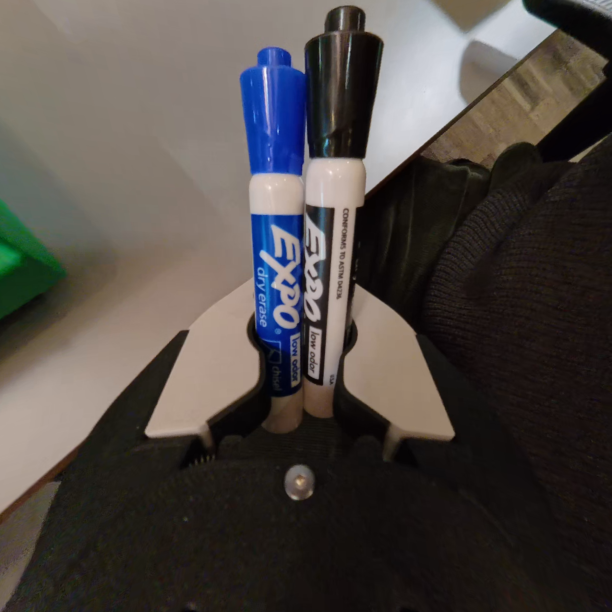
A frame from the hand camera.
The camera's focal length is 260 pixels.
Comparing the surface at x=32, y=400 and the surface at x=231, y=114, the more distant object is the surface at x=231, y=114.
From the viewpoint, the surface at x=445, y=234 is farther than the surface at x=256, y=52 by approximately 8 cm.
Between the surface at x=17, y=378 and the surface at x=467, y=433, the lens is nearest to the surface at x=467, y=433.
The photo places the surface at x=542, y=288 at a depth of 16 cm.
Straight-line distance, the surface at x=32, y=400 to the surface at x=445, y=234: 34 cm.
The distance from the surface at x=17, y=378 to the surface at x=467, y=433 is 20 cm.
Measured in 3D, the distance from the surface at x=542, y=288 to the surface at x=231, y=114 is 23 cm.
